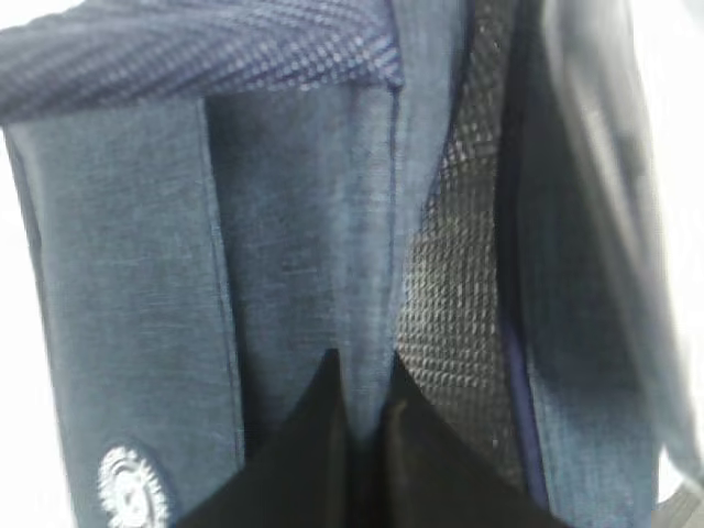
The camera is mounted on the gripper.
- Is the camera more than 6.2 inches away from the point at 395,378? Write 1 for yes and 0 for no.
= 0
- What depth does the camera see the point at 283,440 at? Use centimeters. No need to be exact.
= 8
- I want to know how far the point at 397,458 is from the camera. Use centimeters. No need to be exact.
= 8
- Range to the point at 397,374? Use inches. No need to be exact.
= 4
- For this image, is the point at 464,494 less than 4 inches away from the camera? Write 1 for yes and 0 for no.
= 1
